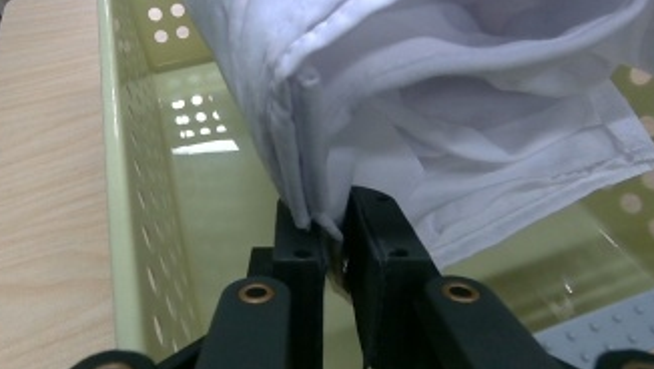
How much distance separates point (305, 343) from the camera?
0.08m

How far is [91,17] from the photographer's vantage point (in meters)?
0.36

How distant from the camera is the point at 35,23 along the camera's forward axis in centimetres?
35.6

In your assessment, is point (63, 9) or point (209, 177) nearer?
point (209, 177)

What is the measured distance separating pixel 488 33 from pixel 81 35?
1.118 ft

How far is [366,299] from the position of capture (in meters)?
0.08

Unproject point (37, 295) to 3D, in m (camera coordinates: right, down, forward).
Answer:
(-0.130, 0.050, 0.185)

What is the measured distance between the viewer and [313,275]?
0.257ft

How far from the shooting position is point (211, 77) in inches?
11.74

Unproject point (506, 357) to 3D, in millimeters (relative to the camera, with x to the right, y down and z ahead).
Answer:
(23, 22, 57)

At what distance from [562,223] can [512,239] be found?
0.093 feet

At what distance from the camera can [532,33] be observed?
0.12 meters

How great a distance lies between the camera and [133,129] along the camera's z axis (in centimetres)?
15.5

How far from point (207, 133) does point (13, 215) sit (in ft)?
0.37

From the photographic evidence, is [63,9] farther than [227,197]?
Yes

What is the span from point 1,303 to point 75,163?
3.49 inches

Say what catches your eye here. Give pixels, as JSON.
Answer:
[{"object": "white cloth", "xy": [436, 81]}]
